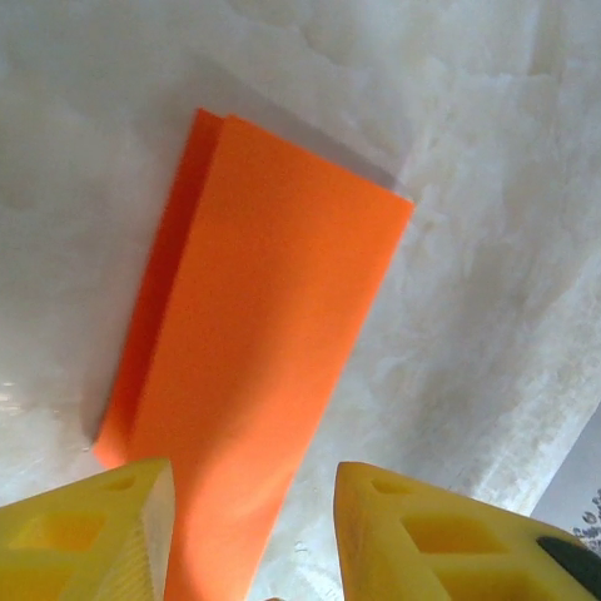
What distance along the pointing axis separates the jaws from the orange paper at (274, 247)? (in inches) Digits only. 2.7
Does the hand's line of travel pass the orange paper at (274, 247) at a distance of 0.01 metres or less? no
